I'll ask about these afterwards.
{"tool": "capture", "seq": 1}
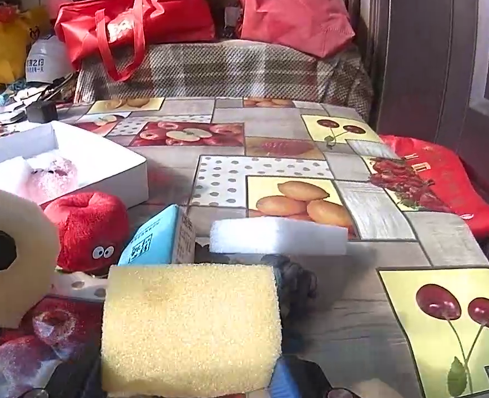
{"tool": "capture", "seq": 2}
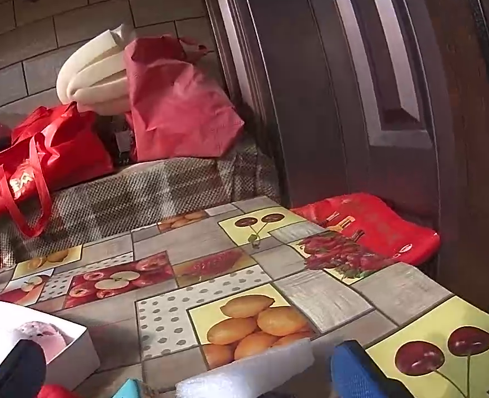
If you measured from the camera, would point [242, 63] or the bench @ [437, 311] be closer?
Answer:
bench @ [437, 311]
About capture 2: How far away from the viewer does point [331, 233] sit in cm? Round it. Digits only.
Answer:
47
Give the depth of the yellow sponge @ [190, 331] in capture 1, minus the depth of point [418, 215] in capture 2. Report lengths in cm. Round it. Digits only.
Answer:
-55
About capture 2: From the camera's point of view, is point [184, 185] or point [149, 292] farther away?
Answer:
point [184, 185]
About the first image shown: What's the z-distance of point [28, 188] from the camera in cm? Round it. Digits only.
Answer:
26
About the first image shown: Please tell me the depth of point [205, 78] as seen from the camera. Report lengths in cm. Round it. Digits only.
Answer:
79
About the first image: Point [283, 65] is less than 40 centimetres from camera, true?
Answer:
nope
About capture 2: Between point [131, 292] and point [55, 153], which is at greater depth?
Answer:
point [55, 153]
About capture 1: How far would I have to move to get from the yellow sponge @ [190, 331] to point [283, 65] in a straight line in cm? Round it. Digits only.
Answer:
74
